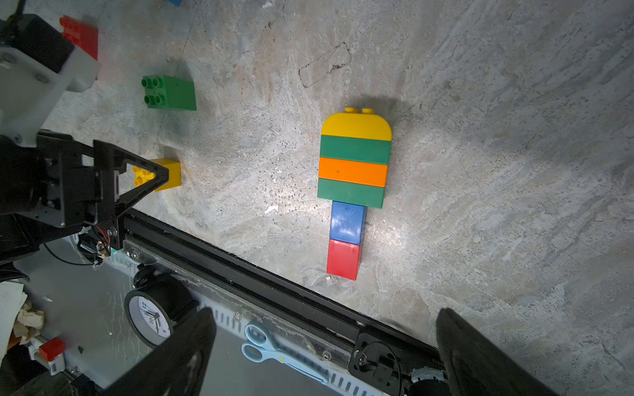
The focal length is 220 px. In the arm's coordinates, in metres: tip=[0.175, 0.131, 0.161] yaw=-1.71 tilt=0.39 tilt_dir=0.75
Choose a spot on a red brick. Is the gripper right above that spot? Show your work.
Red brick: at (81, 35)
Going straight down, the gripper lands at: (364, 221)
Offset right in the image ≈ -0.378 m
Offset up in the image ≈ 0.193 m
Image right, in the arm's axes = (cos(yaw), sin(yaw)) = (cos(-1.71), sin(-1.71)) = (-0.139, -0.990)
Image up, in the arm's axes = (-sin(yaw), cos(yaw)) = (0.990, -0.139)
Move = offset right * image right + offset up * image up = -0.378 * (-0.139, -0.990) + 0.193 * (0.990, -0.139) = (0.244, 0.347) m
New position = tip + move = (0.175, 0.131) + (0.244, 0.347) = (0.419, 0.478) m
Distance to move = sqrt(0.244^2 + 0.347^2) = 0.424 m
Lined up (within 0.02 m)? 0.424 >= 0.02, so no
